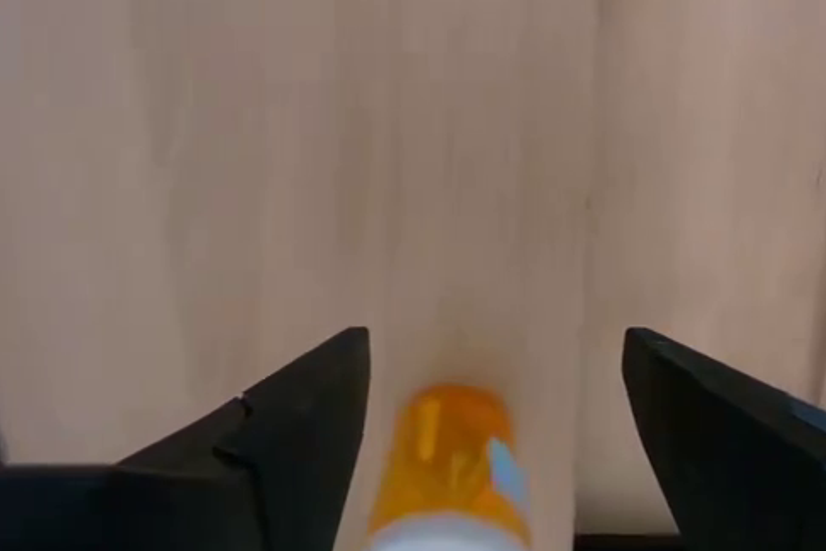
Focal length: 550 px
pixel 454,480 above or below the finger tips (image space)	below
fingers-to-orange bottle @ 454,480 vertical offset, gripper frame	1.5 in down
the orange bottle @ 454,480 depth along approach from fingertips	0.2 in
